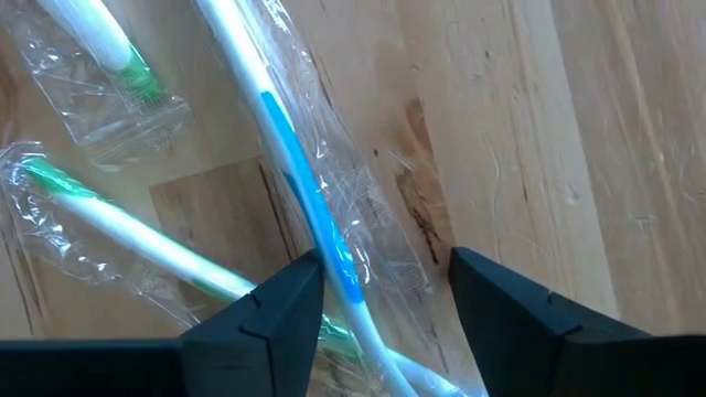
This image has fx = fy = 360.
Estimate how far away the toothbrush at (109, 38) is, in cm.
10.4
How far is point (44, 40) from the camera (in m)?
0.106
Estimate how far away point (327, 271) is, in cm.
9.8
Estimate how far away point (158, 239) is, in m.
0.109
